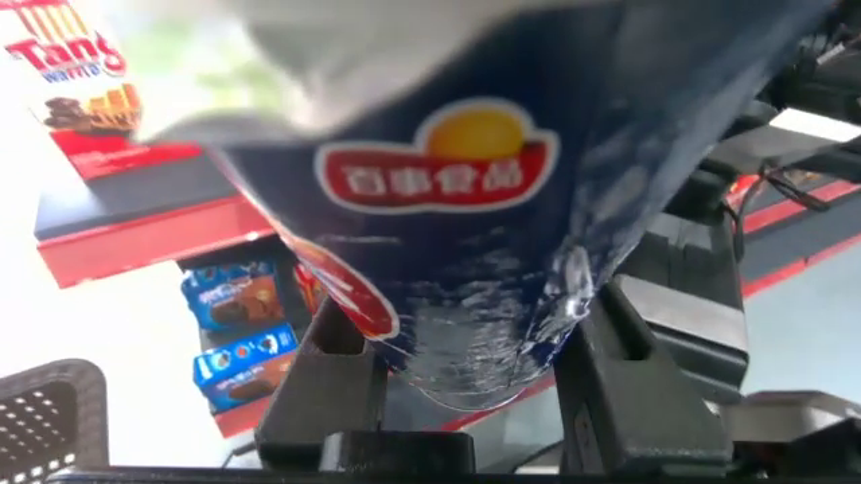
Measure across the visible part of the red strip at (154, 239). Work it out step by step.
True size ≈ 3.9 cm
Endpoints: (149, 216), (160, 260)
Apparent size = √((160 - 149)² + (260 - 216)²) = 45 px
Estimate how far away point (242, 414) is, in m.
0.655
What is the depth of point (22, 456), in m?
0.327
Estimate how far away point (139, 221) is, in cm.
35.1
